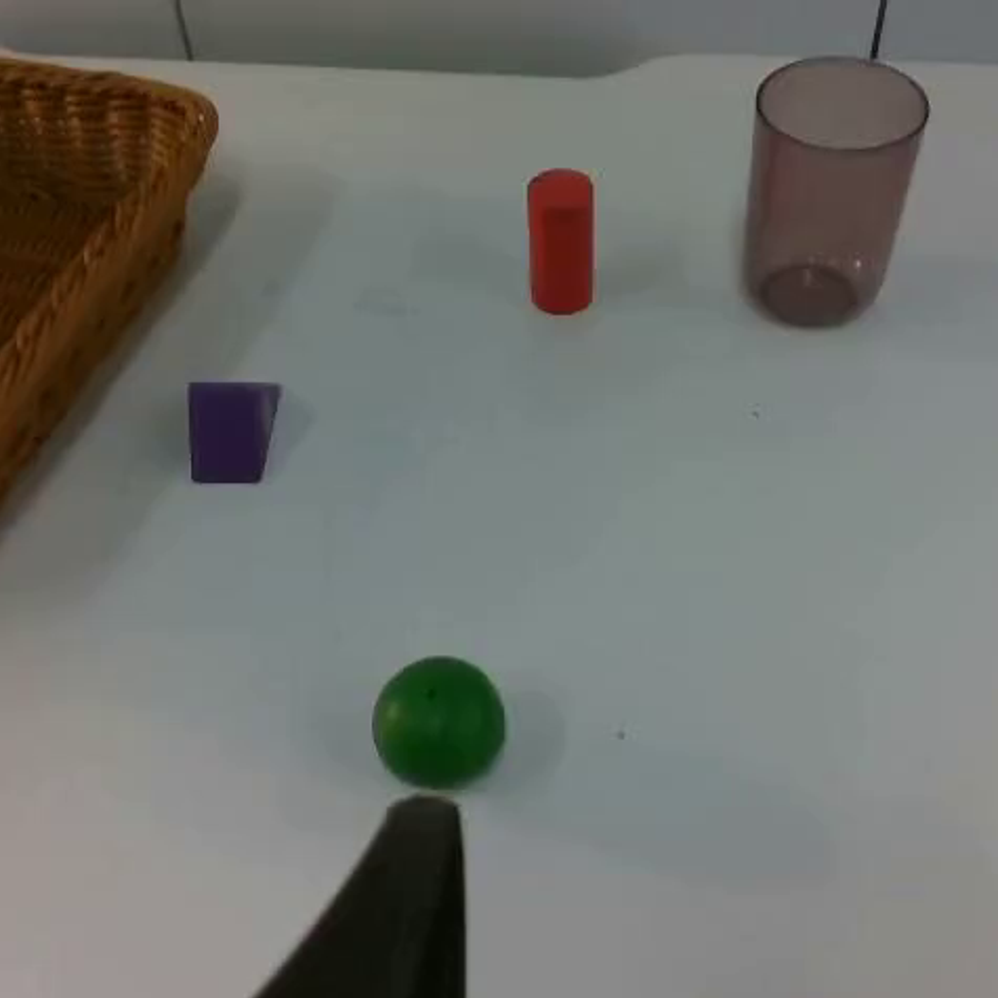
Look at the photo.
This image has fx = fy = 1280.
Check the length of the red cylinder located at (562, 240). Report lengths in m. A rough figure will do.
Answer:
0.06 metres
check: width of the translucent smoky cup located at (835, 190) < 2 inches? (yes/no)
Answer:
no
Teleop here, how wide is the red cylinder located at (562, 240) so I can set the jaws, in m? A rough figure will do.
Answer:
0.03 metres
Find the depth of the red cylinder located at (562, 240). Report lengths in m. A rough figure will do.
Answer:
0.56 metres
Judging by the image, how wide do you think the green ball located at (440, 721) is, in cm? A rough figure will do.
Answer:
4 centimetres
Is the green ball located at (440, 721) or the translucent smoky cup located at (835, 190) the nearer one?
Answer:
the green ball
